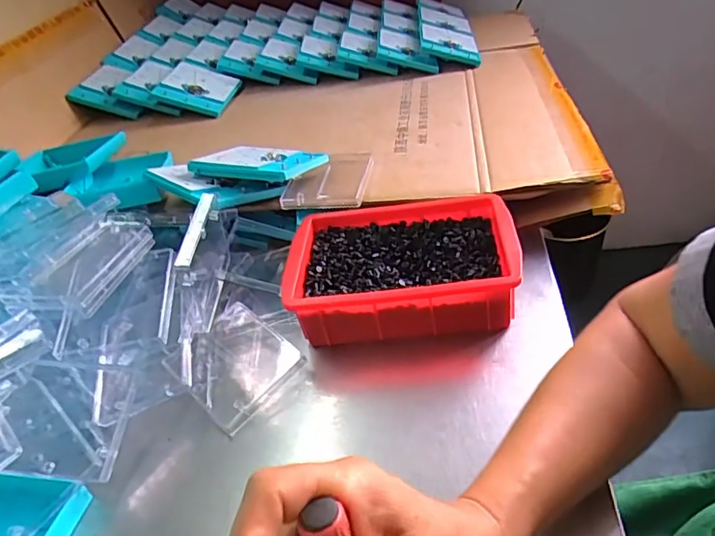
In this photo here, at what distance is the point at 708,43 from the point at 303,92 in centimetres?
104.2

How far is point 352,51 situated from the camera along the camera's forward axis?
80.1 cm

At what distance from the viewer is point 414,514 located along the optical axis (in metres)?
0.21

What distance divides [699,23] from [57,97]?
1.30 meters

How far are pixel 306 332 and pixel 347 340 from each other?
0.04 metres

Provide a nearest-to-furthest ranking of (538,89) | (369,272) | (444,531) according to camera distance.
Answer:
1. (444,531)
2. (369,272)
3. (538,89)

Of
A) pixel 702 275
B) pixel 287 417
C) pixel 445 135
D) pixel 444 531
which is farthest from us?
pixel 445 135

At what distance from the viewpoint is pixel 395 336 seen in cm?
45.4

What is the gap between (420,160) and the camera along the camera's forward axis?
1.933 ft

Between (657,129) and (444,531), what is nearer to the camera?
(444,531)

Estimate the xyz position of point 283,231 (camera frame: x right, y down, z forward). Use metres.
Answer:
(-0.077, -0.038, 0.553)

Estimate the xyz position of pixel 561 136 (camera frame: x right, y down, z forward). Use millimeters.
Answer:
(239, -154, 584)

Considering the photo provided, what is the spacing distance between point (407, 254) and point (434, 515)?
0.30 meters

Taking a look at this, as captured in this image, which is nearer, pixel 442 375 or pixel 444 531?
pixel 444 531

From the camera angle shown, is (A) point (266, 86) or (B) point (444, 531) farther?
(A) point (266, 86)

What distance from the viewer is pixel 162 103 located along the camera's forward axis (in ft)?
2.48

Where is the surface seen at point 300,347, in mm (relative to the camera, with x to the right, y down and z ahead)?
(-51, 73, 479)

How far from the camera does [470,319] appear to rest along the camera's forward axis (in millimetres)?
439

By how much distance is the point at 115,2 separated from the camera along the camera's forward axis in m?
0.90

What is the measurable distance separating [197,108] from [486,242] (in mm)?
484

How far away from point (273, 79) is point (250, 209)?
34.9 cm

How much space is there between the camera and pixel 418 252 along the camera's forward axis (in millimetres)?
493

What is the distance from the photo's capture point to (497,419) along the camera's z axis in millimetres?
373
